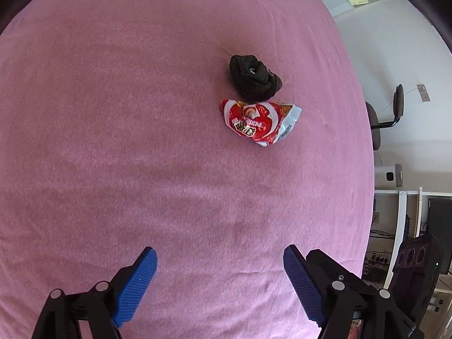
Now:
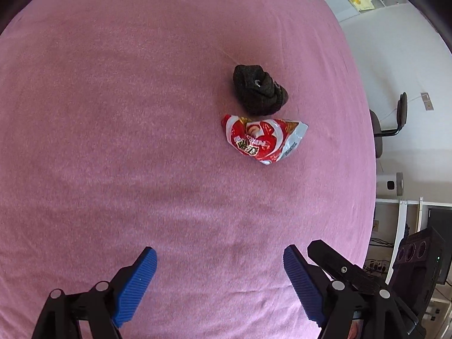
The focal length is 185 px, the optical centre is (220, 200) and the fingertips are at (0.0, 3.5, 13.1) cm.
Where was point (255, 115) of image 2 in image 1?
[251, 101]
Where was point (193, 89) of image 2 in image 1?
[193, 78]
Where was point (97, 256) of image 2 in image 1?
[101, 234]
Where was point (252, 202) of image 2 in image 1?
[251, 182]
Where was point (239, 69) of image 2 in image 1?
[235, 59]
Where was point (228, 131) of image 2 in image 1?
[226, 114]
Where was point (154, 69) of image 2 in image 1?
[156, 61]
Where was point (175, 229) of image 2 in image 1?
[177, 207]
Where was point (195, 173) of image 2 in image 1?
[196, 153]
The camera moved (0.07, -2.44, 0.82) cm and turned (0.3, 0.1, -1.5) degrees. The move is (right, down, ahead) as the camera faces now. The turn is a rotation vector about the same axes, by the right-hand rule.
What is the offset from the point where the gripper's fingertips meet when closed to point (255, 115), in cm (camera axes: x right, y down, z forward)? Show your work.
Same point in image 1: (251, 101)
Lens distortion: too large to triangulate
Depth by eye ≈ 23.2 cm
Right of the camera ≈ 4.8 cm
Down from the camera ≈ -11.6 cm
Offset = (right, down, depth) - fingertips = (4.8, -11.6, 23.2) - (0.0, 3.5, 13.1) = (4.8, -15.1, 10.1) cm
Would closing now pinch that exact spot? no
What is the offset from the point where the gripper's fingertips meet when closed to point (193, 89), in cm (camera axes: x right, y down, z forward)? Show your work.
Same point in image 1: (193, 78)
Lens distortion: too large to triangulate
Depth by eye ≈ 19.6 cm
Right of the camera ≈ -3.2 cm
Down from the camera ≈ -13.5 cm
Offset = (right, down, depth) - fingertips = (-3.2, -13.5, 19.6) - (0.0, 3.5, 13.1) = (-3.2, -17.0, 6.5) cm
Would closing now pinch that exact spot? no
